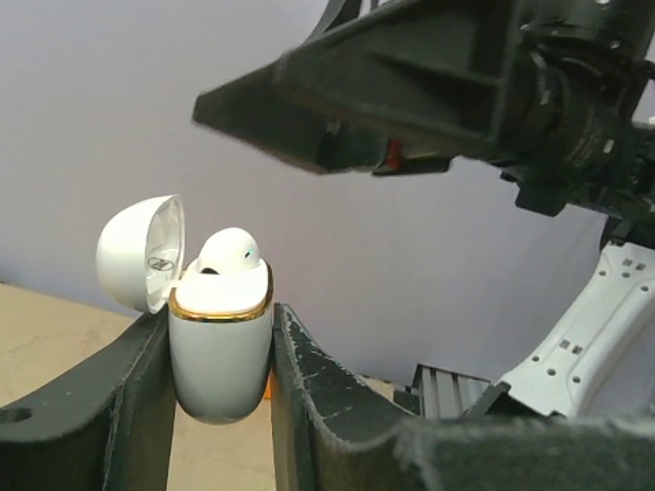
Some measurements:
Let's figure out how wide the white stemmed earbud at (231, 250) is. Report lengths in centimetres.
I'd say 1.4 cm.
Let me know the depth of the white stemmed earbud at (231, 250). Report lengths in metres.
That's 0.130 m.
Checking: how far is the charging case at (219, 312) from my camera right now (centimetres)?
That's 11.1 cm.
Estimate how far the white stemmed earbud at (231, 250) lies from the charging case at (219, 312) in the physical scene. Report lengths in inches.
I'd say 0.9 in.
